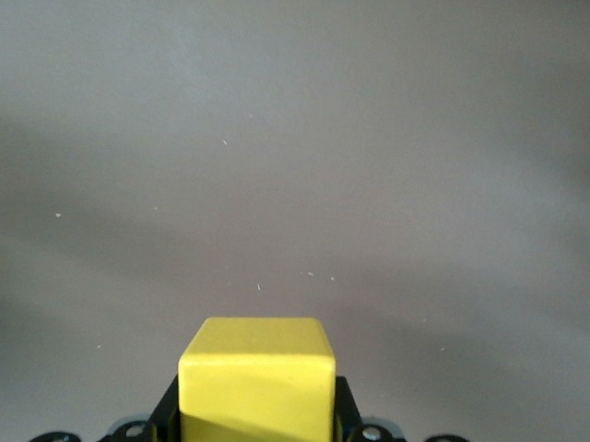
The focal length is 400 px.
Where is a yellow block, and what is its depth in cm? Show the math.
Position in the image: (257, 377)
Edge pixels: (180, 408), (333, 408)
Size in the image = 333 - 180 = 153 px
Physical size ~ 4.9 cm
Distance from the camera = focal length * physical size / size in the image = 400 * 4.9 / 153 = 12.8 cm
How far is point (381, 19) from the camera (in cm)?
34.1
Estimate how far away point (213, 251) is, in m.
0.400
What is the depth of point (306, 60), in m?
0.354
